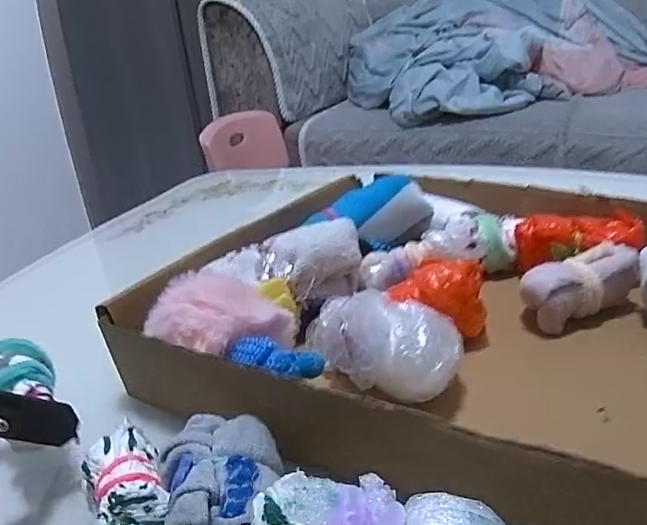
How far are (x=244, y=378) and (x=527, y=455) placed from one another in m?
0.114

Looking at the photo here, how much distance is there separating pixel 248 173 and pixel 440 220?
421 mm

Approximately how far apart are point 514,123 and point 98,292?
3.200ft

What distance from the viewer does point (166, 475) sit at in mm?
207

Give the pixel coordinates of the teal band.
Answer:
(22, 367)

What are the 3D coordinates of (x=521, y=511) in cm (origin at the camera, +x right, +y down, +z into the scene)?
(5.9, 7.4, 17.7)

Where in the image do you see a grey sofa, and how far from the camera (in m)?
(569, 128), 1.181 m

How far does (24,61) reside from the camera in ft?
4.704

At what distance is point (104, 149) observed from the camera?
233.3 centimetres

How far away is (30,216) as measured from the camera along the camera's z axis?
4.863 ft

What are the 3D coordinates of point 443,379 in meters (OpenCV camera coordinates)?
(0.047, 0.046, 0.250)

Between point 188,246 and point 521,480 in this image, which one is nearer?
point 521,480

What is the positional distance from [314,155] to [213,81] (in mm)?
331

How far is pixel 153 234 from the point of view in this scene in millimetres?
604

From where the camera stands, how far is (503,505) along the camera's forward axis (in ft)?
0.592

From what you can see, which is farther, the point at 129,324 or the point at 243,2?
the point at 243,2

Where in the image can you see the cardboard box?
[569,468]

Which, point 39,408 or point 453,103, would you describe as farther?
point 453,103

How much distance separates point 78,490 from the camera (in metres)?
0.260

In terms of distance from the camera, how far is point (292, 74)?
4.869 feet
